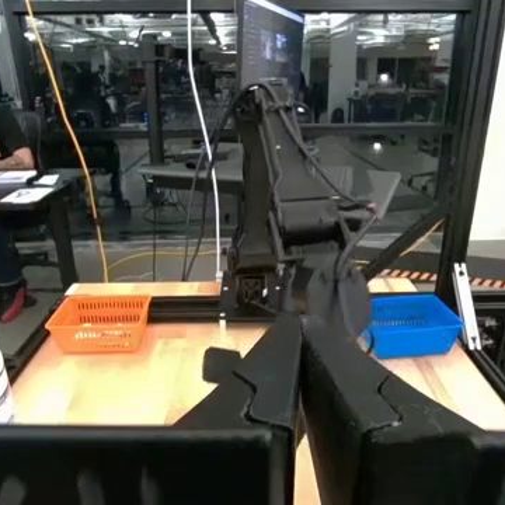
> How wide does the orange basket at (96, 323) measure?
~15.8 cm
